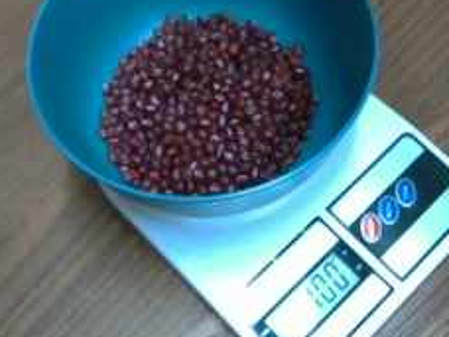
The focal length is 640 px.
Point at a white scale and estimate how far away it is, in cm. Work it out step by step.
Pixel: (304, 267)
Endpoints: (204, 297), (390, 110)
Size in pixels = sqrt((390 - 204)**2 + (297 - 110)**2) = 264 px
True size ~ 14.9 cm
Distance from the camera = focal length * true size / size in pixels = 640 * 14.9 / 264 = 36.1 cm
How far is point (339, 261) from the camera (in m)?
0.34
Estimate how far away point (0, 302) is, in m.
0.36
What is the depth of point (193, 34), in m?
0.36
